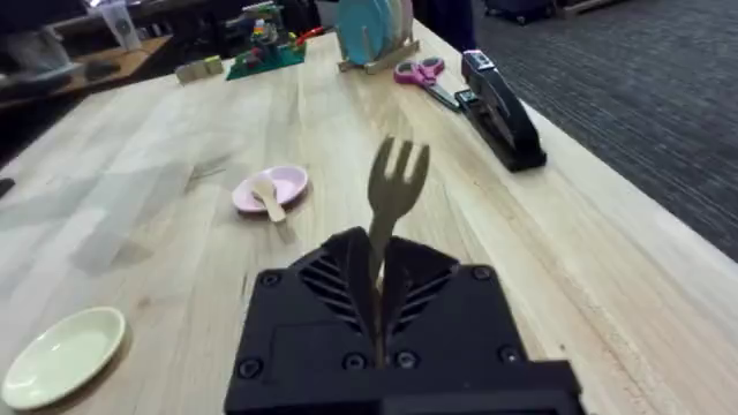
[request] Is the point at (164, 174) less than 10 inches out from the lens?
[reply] no
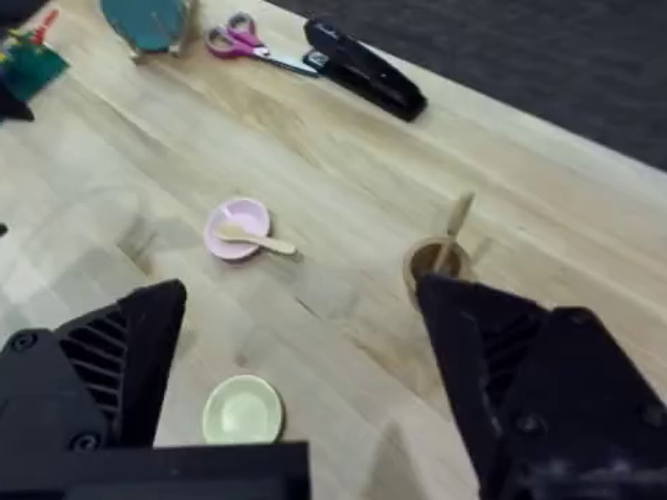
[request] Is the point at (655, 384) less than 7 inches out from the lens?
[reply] no
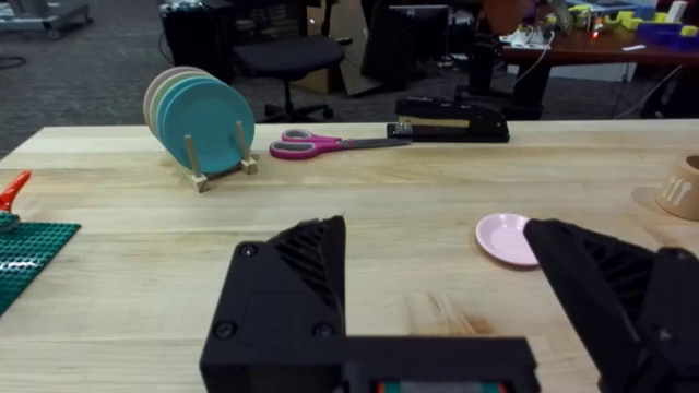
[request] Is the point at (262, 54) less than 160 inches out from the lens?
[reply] yes
